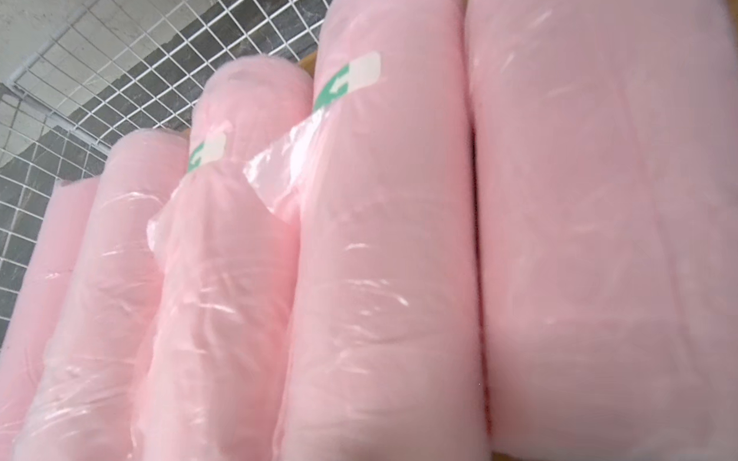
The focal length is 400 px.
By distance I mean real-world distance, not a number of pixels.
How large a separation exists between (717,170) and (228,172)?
0.110m

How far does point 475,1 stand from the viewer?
4.34 inches

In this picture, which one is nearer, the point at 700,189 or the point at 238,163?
the point at 700,189

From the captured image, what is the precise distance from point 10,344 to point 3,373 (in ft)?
0.038

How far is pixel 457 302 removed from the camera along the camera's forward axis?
0.252 feet

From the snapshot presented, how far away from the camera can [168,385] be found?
91 mm

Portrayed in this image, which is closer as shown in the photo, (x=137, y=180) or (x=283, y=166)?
(x=283, y=166)

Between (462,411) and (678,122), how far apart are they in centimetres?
5.9

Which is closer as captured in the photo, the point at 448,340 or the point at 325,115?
the point at 448,340

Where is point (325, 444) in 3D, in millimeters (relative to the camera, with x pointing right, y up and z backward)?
(-8, -36, -67)

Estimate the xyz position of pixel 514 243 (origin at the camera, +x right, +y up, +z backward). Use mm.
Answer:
(28, -3, -79)

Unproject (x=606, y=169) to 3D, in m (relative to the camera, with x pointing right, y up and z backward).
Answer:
(0.042, 0.010, -0.074)

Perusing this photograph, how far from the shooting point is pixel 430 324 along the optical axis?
0.239ft

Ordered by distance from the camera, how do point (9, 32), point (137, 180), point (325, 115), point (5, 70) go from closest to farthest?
point (325, 115) → point (137, 180) → point (9, 32) → point (5, 70)

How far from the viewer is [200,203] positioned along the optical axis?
11.5 centimetres

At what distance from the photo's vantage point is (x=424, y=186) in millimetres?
88

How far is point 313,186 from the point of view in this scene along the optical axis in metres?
0.099

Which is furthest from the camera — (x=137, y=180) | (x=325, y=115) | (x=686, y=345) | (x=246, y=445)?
(x=137, y=180)

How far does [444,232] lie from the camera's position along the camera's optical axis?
0.083 metres

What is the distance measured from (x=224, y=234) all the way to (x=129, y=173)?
7.2 centimetres

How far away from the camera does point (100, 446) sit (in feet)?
0.333

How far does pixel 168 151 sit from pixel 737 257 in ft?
0.555

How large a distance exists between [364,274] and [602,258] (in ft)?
0.137
